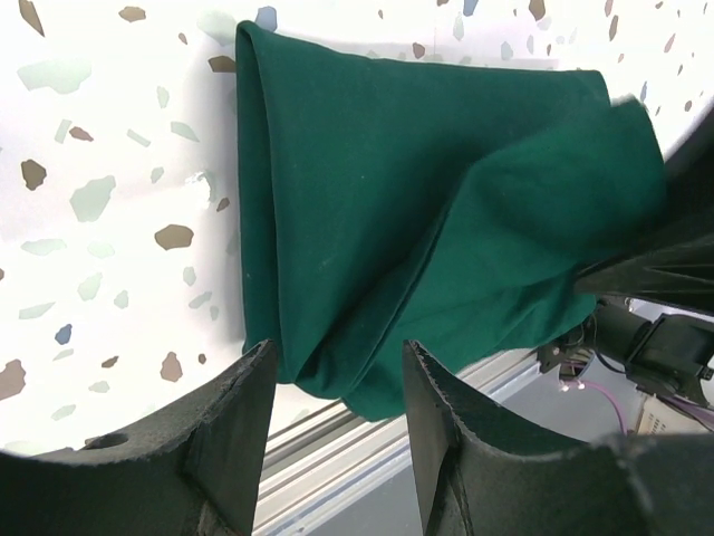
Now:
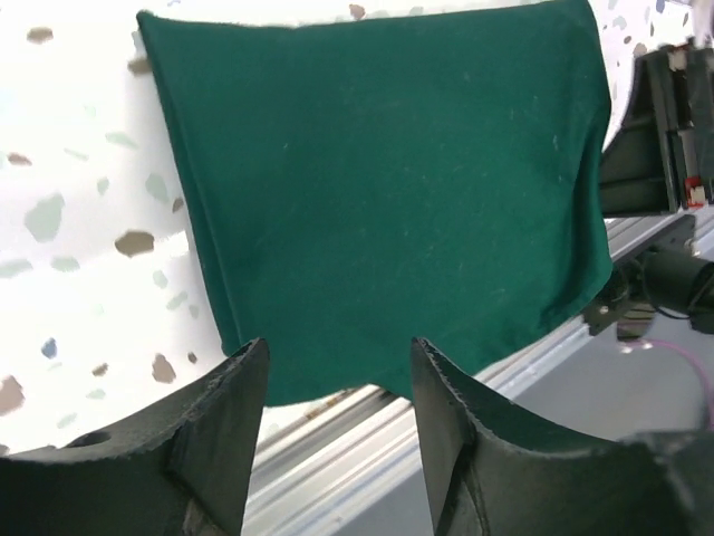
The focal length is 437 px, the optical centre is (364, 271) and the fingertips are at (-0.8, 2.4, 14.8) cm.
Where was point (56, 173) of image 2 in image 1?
[114, 154]
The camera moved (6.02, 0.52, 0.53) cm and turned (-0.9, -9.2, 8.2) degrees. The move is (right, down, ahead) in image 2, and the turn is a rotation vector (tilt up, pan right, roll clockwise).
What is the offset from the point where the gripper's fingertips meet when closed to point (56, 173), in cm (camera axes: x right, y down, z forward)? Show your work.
In image 1: (114, 154)
Lens distortion: small
With the camera's turn undone = (114, 154) rotated by (0.9, 9.2, -8.2) degrees = (186, 185)
Shift in x = 186 - 56 = 130 px
Pixels from centre = 186 - 364 = -178 px
Depth = (focal length * move right - pixels from centre * move ahead) / shift = (437 * 6.02 - (-178) * 0.53) / 130 = (2630.74 - (-94.34)) / 130 = 2725.08 / 130 = 21.0 cm
Right of the camera: about -15.1 cm
Down from the camera: about -4.8 cm
Offset = (right, down, depth) - fingertips = (-15.1, -4.8, 21.0) - (-0.8, 2.4, 14.8) = (-14.3, -7.2, 6.2) cm
Between the fingers? no
